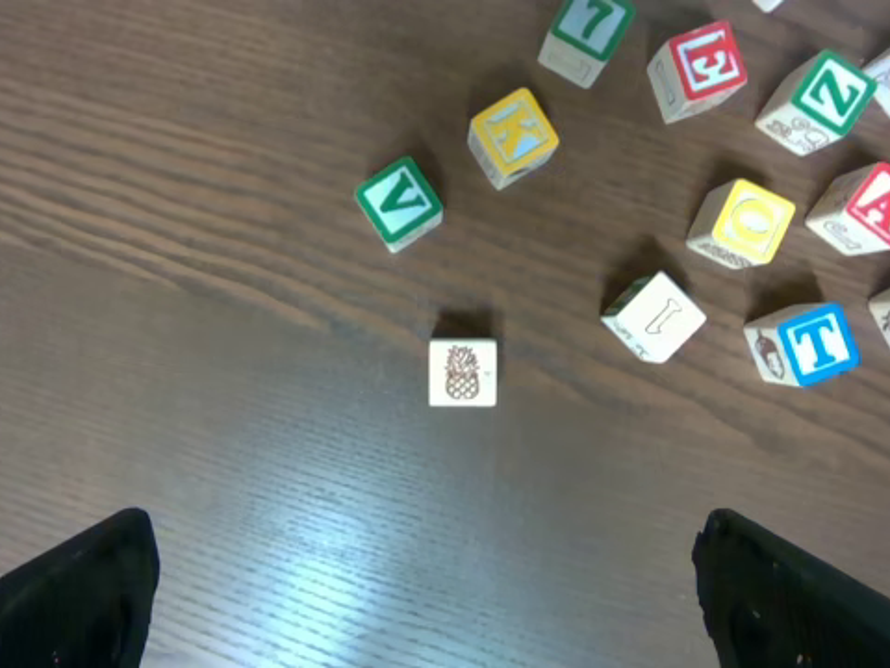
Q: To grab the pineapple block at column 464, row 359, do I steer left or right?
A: Should be right.
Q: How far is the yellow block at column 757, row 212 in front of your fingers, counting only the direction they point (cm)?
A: About 19.4 centimetres, forward only.
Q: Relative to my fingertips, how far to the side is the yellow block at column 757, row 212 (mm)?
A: Roughly 150 millimetres to the right for the yellow block at column 757, row 212.
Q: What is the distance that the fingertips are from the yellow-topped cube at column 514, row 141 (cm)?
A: Distance is 21.5 centimetres.
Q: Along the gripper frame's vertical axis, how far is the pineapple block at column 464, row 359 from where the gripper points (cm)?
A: For the arm to point straight at the pineapple block at column 464, row 359, its up/down shift in the gripper's own frame is 5.7 centimetres down.
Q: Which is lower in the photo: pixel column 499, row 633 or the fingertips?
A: In the photo, pixel column 499, row 633 appears lower than the fingertips.
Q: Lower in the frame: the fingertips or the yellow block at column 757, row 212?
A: In the frame, the fingertips appear lower than the yellow block at column 757, row 212.
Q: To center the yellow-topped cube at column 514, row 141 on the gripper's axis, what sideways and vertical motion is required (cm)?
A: Aligning the claw with the yellow-topped cube at column 514, row 141 in gripper coordinates takes 4.2 centimetres to the right and 3.1 centimetres up.
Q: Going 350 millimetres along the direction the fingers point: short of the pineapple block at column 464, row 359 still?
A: Nope.
